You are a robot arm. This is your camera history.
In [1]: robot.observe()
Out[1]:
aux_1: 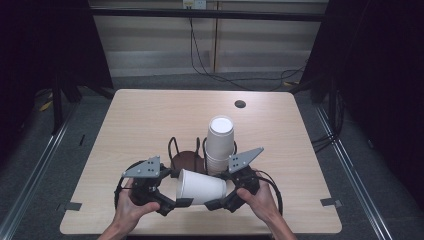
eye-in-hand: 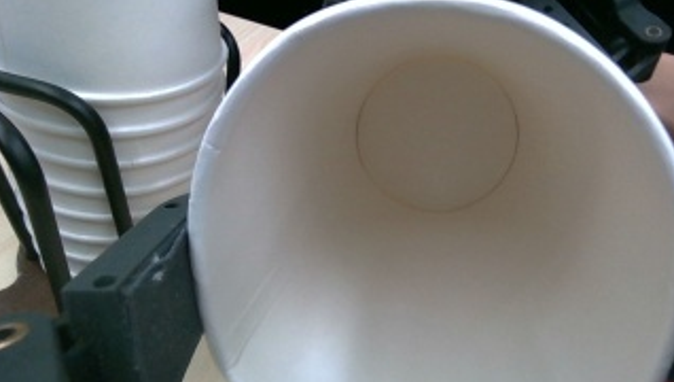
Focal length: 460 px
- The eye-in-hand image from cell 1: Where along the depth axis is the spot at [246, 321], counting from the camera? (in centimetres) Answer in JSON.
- {"value_cm": 8.5}
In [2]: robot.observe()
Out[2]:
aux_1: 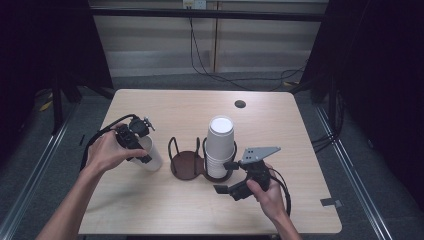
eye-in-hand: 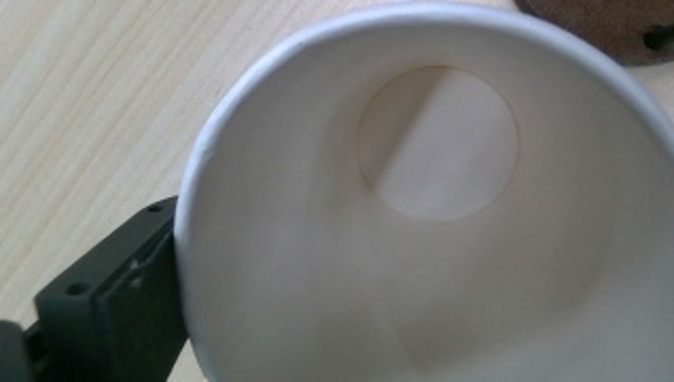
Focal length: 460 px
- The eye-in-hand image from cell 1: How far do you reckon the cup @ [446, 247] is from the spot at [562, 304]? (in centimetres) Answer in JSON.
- {"value_cm": 3.8}
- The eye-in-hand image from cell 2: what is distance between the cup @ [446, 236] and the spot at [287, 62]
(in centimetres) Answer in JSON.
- {"value_cm": 10.7}
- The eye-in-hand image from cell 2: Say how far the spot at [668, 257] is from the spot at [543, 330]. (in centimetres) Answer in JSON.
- {"value_cm": 2.9}
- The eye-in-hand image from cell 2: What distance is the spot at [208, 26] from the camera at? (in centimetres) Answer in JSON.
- {"value_cm": 18.8}
